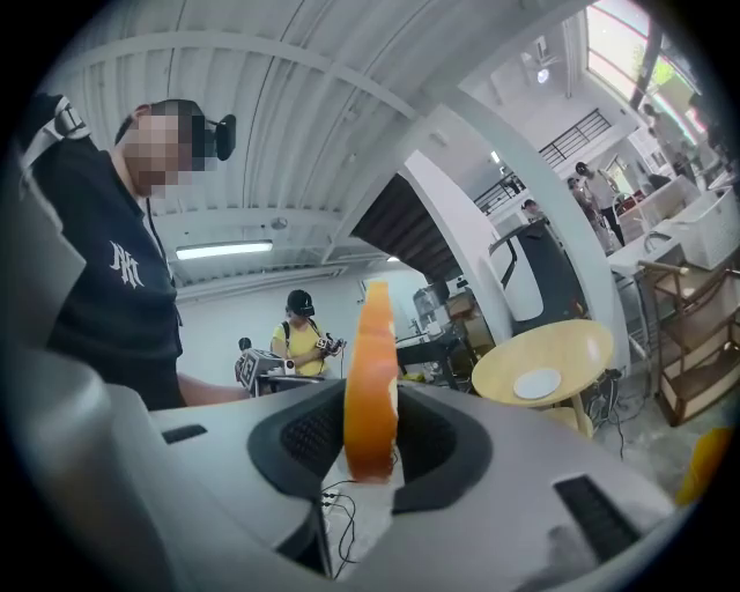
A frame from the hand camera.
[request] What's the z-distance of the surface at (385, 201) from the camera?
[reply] 227.4 cm.
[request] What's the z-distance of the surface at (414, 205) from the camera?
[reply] 226.4 cm.
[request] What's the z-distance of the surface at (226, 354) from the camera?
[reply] 228.6 cm.
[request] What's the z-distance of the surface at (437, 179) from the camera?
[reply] 211.4 cm.
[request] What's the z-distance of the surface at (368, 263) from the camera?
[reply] 434.3 cm.
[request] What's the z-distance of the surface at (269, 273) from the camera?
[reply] 288.5 cm.
